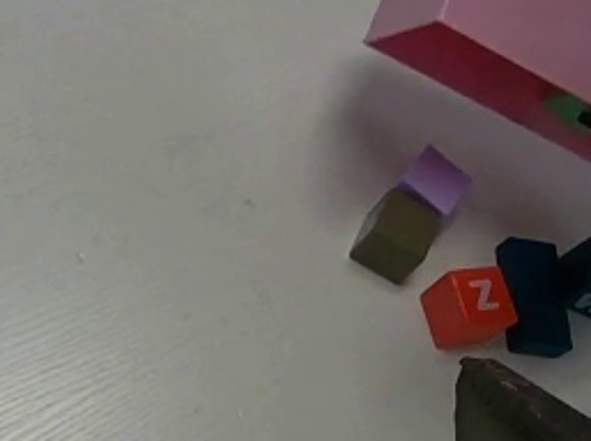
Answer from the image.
- In a horizontally flipped print of this photo, which half, right or left, should you tell a friend to check for the green block near 394,242?
- left
- From the camera's viewpoint, should the blue block near 527,260 be moved right or left to close the sideways gap to the green block near 394,242?
- left
- After a left-right mirror of this image, would the red block near 465,306 sit in the left or right half?
- left
